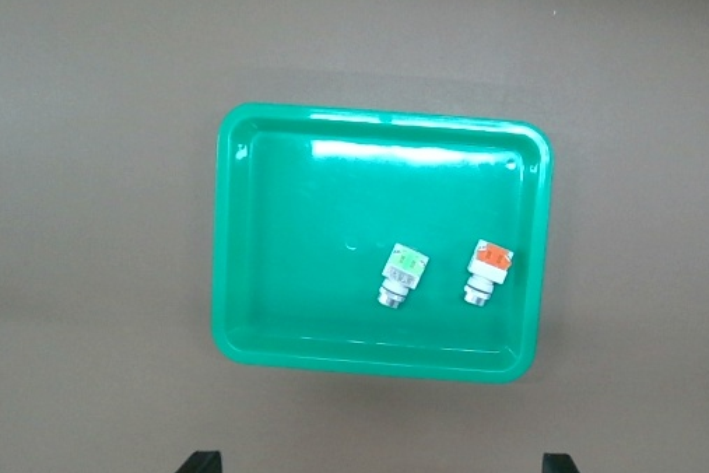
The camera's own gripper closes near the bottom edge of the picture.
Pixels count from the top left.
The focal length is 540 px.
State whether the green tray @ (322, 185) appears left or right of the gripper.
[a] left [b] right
[a] left
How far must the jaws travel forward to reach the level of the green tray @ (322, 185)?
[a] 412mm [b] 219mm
[a] 412mm
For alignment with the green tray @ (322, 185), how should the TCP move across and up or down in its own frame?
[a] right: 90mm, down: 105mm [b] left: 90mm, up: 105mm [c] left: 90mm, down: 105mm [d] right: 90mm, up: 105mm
[b] left: 90mm, up: 105mm
